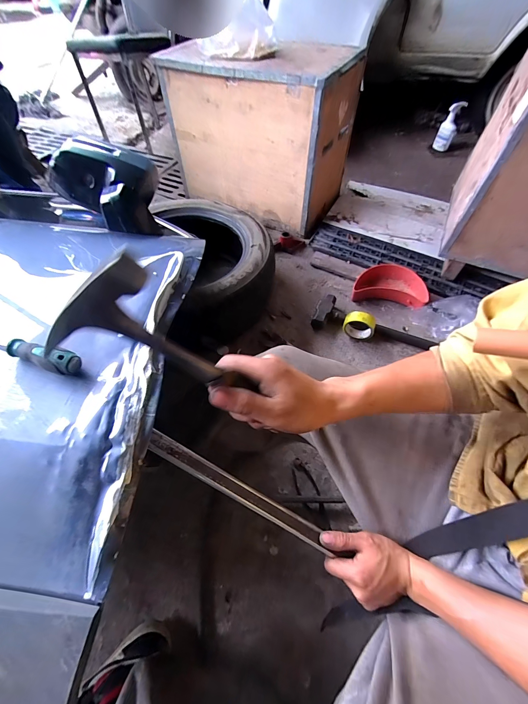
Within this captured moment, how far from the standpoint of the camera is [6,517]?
0.302 metres

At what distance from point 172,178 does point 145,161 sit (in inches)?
40.09

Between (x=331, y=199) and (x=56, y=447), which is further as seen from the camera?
(x=331, y=199)

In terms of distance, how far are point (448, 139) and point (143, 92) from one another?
1.939m

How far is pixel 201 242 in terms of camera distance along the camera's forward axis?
24.96 inches

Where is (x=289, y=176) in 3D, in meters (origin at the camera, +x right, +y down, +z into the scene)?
(0.097, -0.671, 1.093)

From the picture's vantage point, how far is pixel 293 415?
0.265m

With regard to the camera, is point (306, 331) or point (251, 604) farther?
point (306, 331)

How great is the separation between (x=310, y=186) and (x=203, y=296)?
69.2 cm

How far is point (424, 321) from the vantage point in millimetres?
973

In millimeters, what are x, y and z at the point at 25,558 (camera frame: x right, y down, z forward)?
(-240, 208, 288)

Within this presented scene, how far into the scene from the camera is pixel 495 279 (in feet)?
3.384

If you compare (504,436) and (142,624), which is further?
(142,624)

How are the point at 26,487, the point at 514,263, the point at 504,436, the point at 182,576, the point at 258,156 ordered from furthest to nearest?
the point at 258,156, the point at 514,263, the point at 182,576, the point at 504,436, the point at 26,487

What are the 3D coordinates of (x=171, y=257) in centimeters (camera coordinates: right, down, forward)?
(-17.9, -18.2, 55.1)

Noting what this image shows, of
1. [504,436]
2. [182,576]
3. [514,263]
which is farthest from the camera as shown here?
[514,263]

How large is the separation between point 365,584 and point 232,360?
342 millimetres

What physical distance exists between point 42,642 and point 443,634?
1.394ft

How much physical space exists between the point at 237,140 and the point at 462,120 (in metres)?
1.385

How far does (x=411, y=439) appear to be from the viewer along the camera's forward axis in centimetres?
41.0

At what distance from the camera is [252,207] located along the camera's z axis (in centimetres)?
128.7

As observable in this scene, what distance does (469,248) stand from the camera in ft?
3.002

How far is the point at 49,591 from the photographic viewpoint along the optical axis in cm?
27.7
